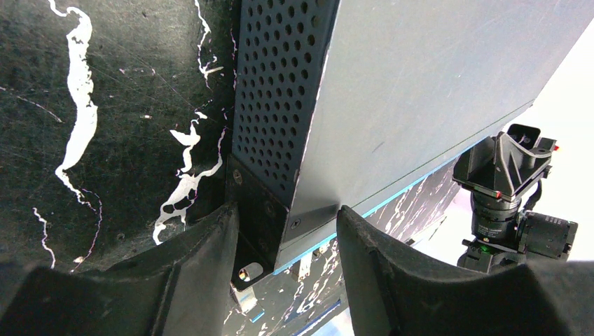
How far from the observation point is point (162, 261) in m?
0.074

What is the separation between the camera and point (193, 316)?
79 mm

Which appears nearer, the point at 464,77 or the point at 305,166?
the point at 305,166

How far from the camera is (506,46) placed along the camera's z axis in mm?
188

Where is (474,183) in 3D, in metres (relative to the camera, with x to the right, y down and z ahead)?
(0.248, 0.016, 0.408)

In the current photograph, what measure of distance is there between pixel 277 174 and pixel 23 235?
0.088 metres

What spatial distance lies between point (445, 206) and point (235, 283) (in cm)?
69.9

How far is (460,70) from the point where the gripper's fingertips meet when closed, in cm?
11.6

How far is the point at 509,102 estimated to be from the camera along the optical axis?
0.955 feet

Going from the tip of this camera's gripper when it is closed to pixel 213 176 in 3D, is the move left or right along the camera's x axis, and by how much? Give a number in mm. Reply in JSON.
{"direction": "left", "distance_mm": 34}

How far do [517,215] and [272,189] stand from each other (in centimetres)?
45.8

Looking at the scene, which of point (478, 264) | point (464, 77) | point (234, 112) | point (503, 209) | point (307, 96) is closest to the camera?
point (307, 96)

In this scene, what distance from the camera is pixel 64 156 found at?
94 millimetres

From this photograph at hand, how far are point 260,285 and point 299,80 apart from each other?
20.4 centimetres

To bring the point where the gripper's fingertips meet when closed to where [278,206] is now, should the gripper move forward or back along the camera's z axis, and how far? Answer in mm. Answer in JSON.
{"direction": "back", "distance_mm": 26}

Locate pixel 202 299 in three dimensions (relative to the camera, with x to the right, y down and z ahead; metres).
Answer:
(-0.026, 0.037, 0.087)

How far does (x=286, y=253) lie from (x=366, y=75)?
8.3cm

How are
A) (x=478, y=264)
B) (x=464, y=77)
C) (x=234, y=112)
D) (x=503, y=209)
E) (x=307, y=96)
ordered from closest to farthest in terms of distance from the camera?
(x=307, y=96), (x=234, y=112), (x=464, y=77), (x=503, y=209), (x=478, y=264)

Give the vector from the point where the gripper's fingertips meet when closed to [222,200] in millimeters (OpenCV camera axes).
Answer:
(-34, -2, 8)

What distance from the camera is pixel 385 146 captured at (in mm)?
146

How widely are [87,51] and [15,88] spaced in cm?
2.0

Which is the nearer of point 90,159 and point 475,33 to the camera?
point 90,159

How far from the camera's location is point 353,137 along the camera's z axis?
12.0 centimetres

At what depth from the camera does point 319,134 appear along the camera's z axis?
0.103 metres

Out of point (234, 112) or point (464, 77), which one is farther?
point (464, 77)

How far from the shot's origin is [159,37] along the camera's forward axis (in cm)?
9.2

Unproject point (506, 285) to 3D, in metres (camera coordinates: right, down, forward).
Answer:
(0.026, 0.014, 0.037)
